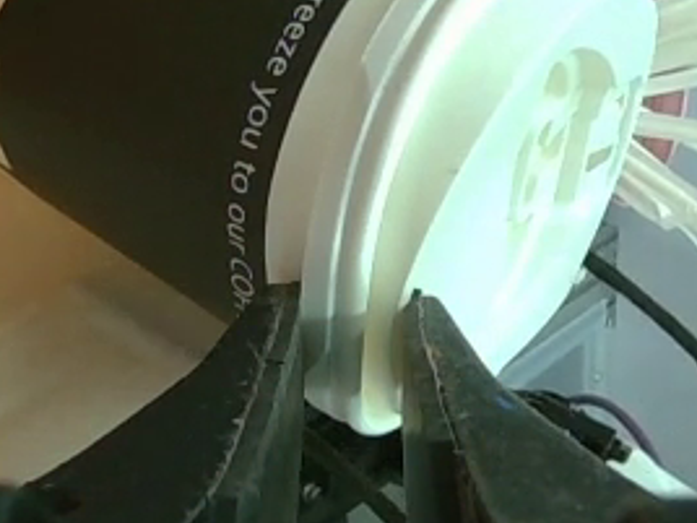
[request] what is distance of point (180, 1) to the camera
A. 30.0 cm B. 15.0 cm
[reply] B.
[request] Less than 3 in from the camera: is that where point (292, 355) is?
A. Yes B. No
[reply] B.
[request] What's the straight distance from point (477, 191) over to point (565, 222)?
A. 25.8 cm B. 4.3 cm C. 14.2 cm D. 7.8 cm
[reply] B.
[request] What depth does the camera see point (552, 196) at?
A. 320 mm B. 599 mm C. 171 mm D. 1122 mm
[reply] C.
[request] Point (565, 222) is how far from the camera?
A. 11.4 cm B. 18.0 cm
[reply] B.
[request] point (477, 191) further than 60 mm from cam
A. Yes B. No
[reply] A.
